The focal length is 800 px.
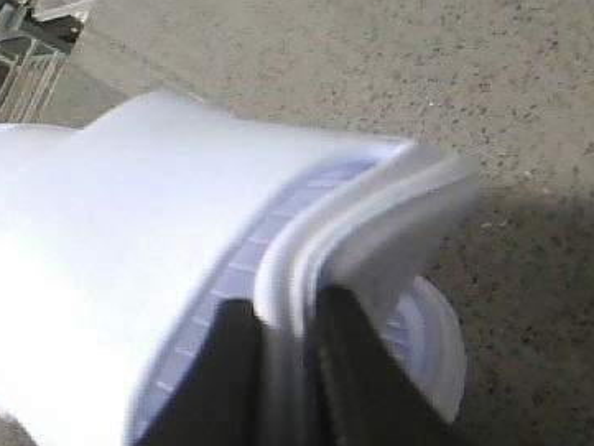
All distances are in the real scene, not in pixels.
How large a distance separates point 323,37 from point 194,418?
42.2 cm

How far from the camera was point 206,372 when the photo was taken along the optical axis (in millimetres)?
94

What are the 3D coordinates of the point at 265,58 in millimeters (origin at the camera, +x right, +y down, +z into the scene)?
(-21, -110, 530)

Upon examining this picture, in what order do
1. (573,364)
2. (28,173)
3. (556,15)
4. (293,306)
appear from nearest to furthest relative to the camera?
(293,306), (28,173), (573,364), (556,15)

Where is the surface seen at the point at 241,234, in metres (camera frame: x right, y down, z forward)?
(-0.010, 0.002, 0.144)

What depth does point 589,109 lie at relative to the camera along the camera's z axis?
1.031 ft

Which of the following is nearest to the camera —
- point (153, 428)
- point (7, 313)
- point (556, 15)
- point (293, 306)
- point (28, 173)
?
point (153, 428)

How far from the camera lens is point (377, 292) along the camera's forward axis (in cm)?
13.2

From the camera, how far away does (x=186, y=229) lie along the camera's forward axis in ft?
0.507

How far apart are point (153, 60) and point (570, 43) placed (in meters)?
0.427

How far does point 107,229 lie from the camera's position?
0.560ft

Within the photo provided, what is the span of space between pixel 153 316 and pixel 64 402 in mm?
26

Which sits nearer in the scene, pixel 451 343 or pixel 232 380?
pixel 232 380

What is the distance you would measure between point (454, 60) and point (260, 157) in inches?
9.88

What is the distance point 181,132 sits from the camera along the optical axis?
0.611 ft

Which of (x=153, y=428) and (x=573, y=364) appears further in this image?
(x=573, y=364)

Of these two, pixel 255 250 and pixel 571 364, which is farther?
pixel 571 364

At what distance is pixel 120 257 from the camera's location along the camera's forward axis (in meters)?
0.162

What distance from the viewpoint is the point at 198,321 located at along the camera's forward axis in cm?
14.0

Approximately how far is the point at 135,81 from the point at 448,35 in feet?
1.200

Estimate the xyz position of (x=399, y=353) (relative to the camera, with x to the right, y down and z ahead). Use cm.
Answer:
(2.4, 3.1, 19.7)

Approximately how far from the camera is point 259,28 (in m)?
0.556

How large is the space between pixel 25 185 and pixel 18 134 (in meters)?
0.063
